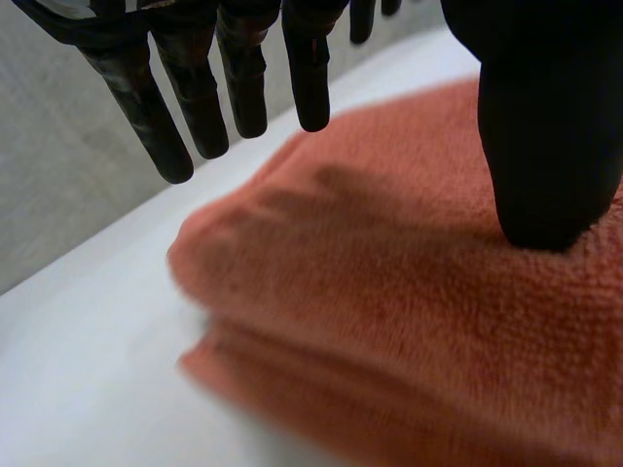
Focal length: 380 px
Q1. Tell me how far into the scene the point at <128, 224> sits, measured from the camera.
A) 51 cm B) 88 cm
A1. A)

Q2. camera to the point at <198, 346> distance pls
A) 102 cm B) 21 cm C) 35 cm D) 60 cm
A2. B)

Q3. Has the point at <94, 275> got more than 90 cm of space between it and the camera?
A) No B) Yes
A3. A)

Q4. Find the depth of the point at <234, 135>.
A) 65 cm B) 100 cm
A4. A)

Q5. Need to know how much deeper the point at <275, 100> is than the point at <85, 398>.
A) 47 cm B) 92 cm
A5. A)

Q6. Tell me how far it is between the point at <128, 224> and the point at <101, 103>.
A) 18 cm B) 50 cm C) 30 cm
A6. A)

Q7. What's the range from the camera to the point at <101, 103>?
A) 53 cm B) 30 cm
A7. A)

